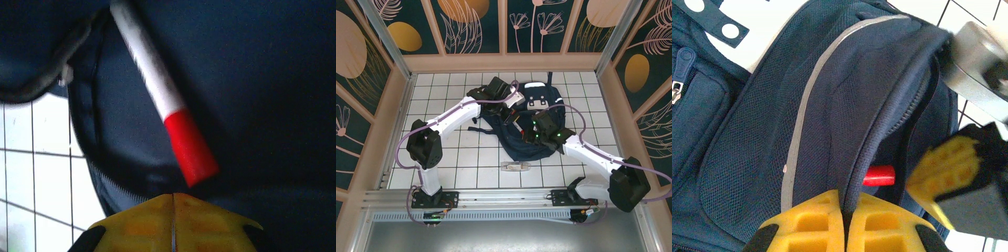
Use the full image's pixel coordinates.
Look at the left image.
### What's the distance to the marker pen at (165, 108) from the camera position?
About 122 mm

### How far away from the viewer does the backpack at (273, 79) sit?
About 110 mm

### Is the spot at pixel (164, 66) more remote from the camera than the spot at pixel (28, 213)? Answer yes or no.
No

### What is the distance between the camera and the spot at pixel (46, 164)?
About 322 mm

### What is the distance between the camera and the spot at pixel (176, 113)?
About 118 mm

### depth of the spot at pixel (107, 46) relative to the spot at pixel (140, 40), how much more
About 23 mm

